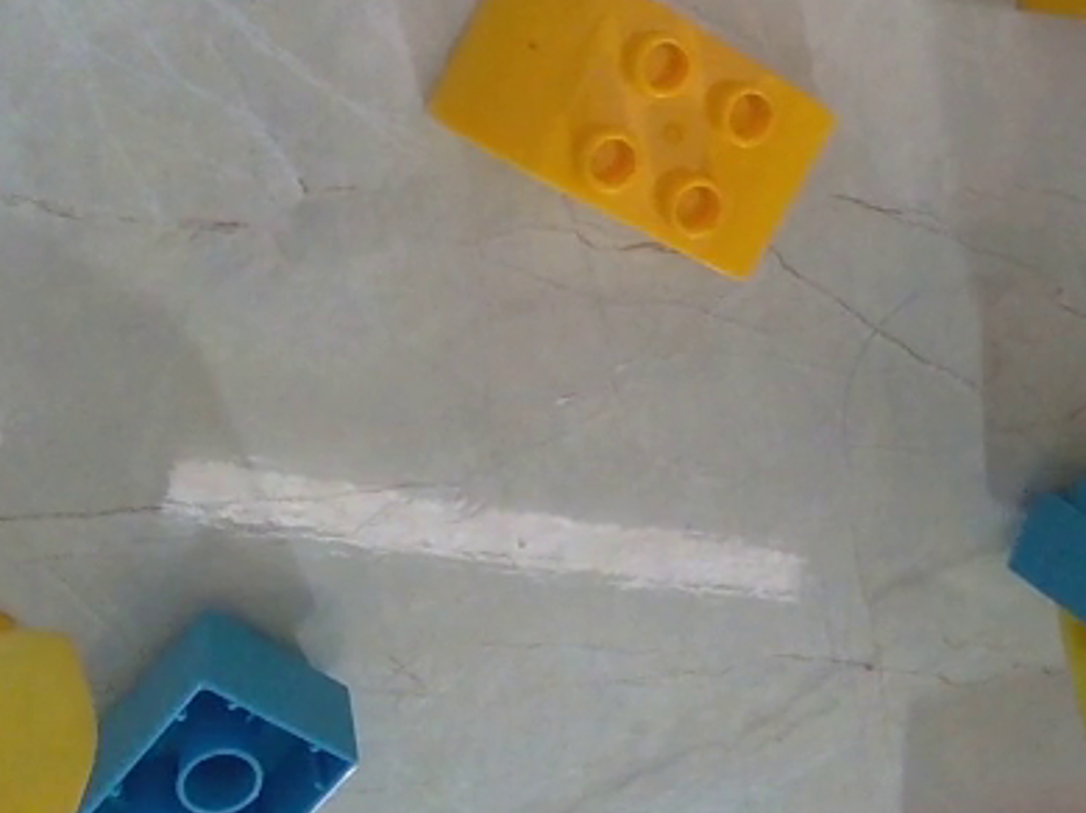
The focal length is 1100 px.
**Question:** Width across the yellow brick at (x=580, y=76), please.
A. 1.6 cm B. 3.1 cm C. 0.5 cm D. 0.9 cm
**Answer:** B.

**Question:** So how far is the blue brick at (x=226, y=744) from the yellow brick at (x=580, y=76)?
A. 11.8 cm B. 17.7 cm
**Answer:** A.

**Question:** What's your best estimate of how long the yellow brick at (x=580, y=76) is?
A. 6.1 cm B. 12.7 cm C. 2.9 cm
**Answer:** A.

